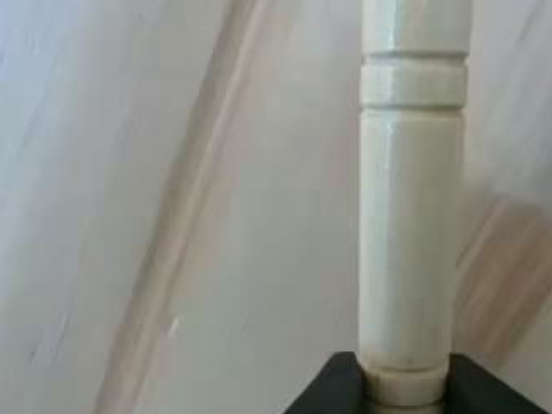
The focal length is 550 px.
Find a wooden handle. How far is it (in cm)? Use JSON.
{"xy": [417, 4], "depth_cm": 7.7}
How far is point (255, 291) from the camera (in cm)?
12.4
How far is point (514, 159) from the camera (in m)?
0.120
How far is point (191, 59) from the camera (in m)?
0.120
